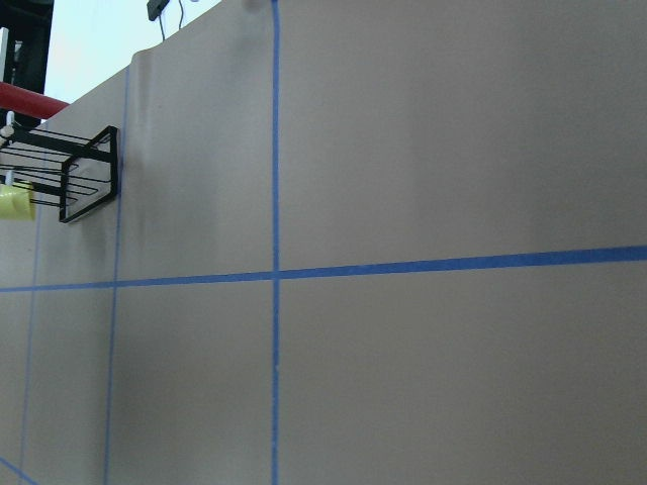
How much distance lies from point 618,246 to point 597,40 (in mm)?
152

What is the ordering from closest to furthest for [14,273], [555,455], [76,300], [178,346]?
[555,455] → [178,346] → [76,300] → [14,273]

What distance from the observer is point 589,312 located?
323mm

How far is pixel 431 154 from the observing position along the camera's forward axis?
0.420 m

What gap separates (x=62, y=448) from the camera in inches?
34.38

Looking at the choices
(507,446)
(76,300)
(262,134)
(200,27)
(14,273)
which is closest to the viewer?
(507,446)

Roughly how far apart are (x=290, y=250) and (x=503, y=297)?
0.242 meters

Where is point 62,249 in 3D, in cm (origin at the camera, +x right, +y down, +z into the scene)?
(-54.6, 1.7, 97.3)

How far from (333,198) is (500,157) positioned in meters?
0.177

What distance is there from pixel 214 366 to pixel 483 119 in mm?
427

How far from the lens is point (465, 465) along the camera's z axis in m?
0.368

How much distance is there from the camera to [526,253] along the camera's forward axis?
0.356 meters

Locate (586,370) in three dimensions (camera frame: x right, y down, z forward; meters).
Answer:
(0.181, 0.089, 0.320)

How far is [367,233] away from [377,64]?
0.173 metres

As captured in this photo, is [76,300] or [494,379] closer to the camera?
[494,379]

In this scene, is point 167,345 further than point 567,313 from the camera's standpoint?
Yes

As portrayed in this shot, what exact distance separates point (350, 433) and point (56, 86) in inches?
57.88

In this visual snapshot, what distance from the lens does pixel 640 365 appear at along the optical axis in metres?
0.301

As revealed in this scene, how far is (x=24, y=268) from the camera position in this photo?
3.655 ft

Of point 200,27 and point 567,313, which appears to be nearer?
point 567,313

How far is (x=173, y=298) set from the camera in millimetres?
671

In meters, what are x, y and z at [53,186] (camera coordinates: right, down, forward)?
(-0.565, -0.114, 0.972)

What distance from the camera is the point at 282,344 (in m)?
0.516
